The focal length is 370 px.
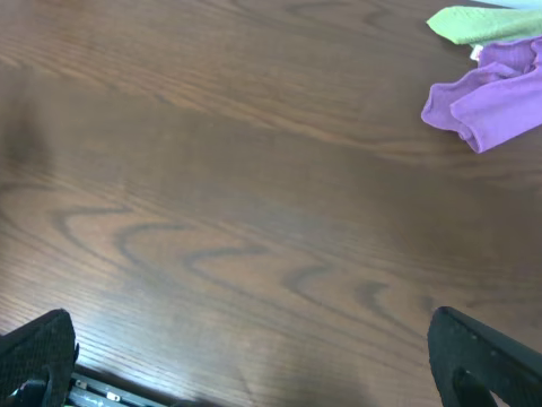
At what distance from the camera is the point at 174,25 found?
616 millimetres

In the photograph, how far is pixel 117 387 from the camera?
0.422 meters

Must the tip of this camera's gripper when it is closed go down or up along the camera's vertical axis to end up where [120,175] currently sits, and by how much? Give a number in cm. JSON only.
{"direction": "up", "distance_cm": 7.4}

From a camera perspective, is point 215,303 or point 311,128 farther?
point 311,128

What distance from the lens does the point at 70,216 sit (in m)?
0.493

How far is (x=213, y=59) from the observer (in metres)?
0.593

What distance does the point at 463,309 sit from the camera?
0.471 m

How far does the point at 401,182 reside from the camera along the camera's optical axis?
528mm

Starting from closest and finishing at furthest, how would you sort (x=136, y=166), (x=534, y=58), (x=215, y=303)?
(x=215, y=303), (x=136, y=166), (x=534, y=58)

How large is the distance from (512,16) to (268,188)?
0.468 metres

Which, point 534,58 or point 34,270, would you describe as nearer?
point 34,270

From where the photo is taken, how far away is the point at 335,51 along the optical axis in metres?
0.606

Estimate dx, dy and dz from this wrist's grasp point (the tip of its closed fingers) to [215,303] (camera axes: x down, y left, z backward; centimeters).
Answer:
(9.2, 6.5, -36.6)

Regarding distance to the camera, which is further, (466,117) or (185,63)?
(185,63)

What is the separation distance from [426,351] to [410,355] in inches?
0.79

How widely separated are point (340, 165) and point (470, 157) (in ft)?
0.617

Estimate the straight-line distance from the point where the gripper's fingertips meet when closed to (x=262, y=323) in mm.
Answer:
378

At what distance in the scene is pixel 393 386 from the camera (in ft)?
1.434

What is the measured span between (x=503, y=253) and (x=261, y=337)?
0.334 metres

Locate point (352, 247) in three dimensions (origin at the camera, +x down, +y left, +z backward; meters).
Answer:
(0.057, -0.107, -0.493)

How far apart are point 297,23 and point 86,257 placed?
1.643ft

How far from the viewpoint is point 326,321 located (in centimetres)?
45.9

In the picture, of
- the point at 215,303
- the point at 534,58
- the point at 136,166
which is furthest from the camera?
the point at 534,58

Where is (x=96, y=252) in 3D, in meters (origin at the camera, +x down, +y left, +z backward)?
(0.066, 0.235, -0.478)

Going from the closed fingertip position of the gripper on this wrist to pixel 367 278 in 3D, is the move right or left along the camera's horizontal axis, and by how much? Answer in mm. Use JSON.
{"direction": "right", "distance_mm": 130}

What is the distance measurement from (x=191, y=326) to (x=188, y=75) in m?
0.383

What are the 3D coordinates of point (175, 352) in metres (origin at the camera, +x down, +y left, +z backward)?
(0.181, 0.117, -0.440)
